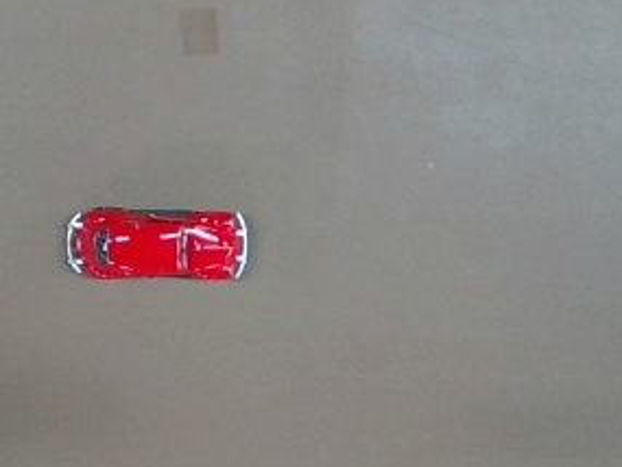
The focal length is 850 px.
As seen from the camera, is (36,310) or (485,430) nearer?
(36,310)

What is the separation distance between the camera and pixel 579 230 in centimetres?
60.7

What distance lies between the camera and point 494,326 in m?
0.60

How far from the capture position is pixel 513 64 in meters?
0.59

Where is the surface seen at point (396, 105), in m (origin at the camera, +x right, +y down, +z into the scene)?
(0.055, -0.085, 0.576)

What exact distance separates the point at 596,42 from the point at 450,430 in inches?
11.18

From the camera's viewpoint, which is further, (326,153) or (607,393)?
(607,393)

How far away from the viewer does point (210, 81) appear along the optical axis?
1.818 feet

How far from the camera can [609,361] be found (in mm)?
622

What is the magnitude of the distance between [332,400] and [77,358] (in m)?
0.18

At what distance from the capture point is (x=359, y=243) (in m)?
0.58

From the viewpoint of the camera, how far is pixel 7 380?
1.817ft

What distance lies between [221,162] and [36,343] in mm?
175

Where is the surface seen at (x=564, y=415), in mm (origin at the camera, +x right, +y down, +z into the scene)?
(178, 130, 621)

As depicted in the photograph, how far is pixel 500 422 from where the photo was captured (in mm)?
615

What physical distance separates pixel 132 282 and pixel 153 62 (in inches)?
5.78

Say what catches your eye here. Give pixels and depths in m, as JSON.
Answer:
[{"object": "toy", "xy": [156, 245], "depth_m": 0.532}]
